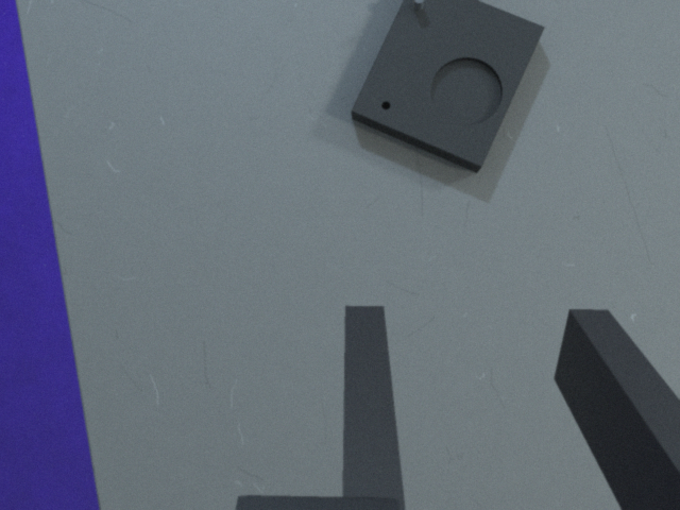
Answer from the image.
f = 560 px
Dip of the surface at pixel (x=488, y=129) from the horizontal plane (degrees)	0
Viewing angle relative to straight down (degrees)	6
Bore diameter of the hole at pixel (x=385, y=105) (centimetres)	0.5
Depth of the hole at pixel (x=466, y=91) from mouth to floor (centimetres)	0.4
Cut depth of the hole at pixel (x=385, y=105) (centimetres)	0.7
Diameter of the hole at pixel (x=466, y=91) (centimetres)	4.0
